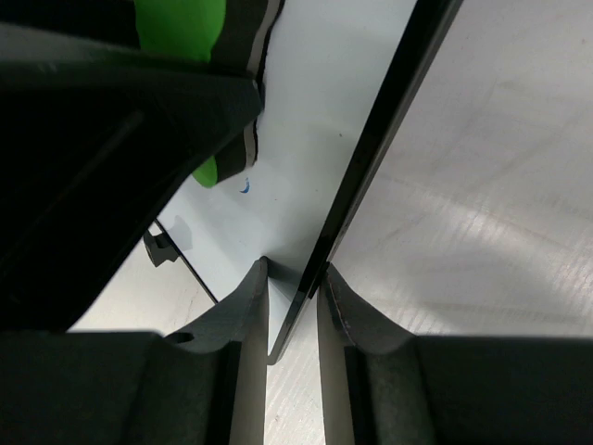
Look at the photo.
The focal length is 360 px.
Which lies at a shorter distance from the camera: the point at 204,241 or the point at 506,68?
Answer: point at 506,68
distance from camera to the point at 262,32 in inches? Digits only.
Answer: 4.0
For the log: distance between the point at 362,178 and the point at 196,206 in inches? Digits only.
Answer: 4.7
